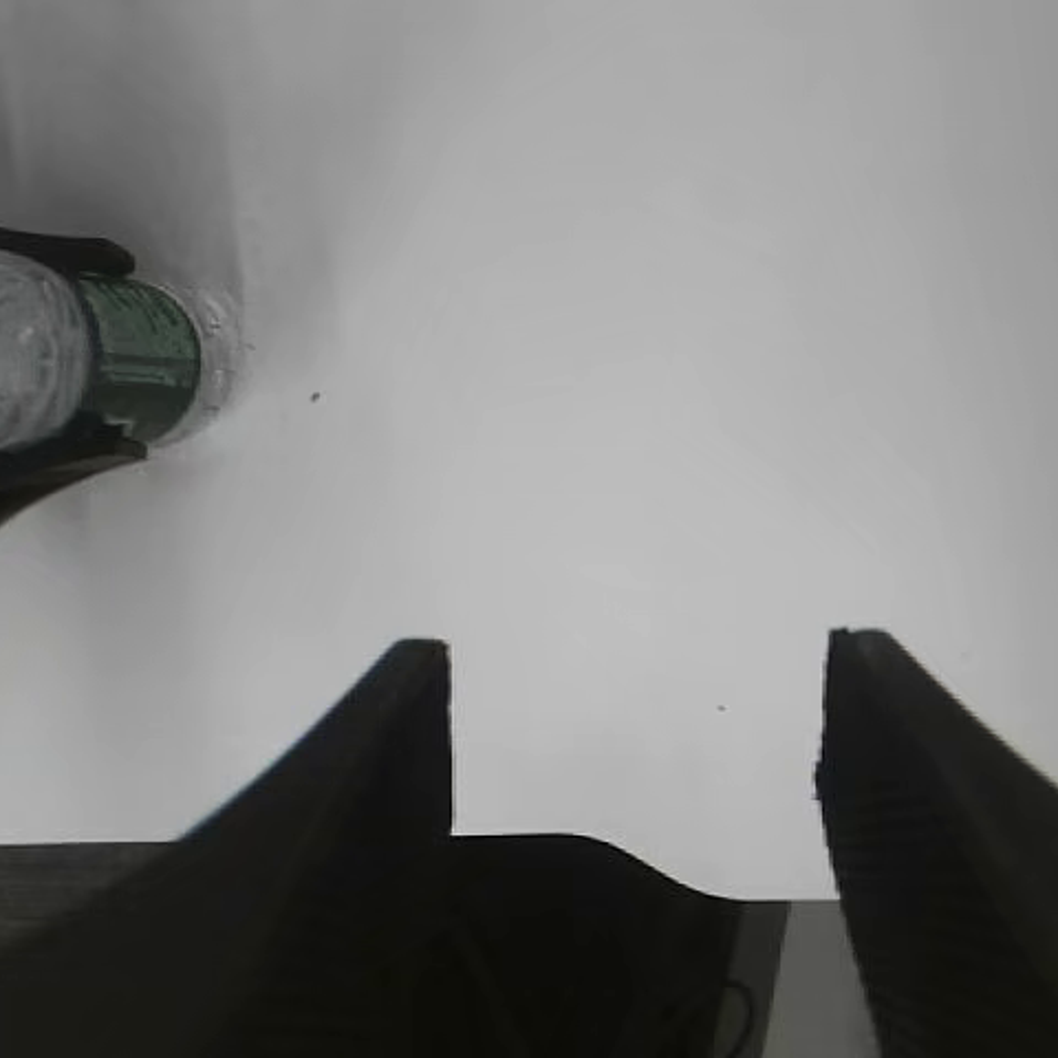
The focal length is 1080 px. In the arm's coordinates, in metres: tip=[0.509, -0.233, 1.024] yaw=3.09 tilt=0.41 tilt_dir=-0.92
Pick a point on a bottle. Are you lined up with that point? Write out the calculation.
Bottle: at (42, 347)
Going straight down, the gripper lands at: (823, 481)
Offset right in the picture ≈ -0.204 m
Offset up in the picture ≈ 0.043 m
Picture right, in the arm's axes = (cos(yaw), sin(yaw)) = (cos(3.09), sin(3.09)) = (-0.999, 0.052)
Picture up, in the arm's axes = (-sin(yaw), cos(yaw)) = (-0.052, -0.999)
Move = offset right * picture right + offset up * picture up = -0.204 * (-0.999, 0.052) + 0.043 * (-0.052, -0.999) = (0.202, -0.054) m
Goal = tip + move = (0.509, -0.233) + (0.202, -0.054) = (0.711, -0.287) m
Distance to move = sqrt(0.202^2 + (-0.054)^2) = 0.209 m
Lined up (within 0.02 m)? 0.209 >= 0.02, so no
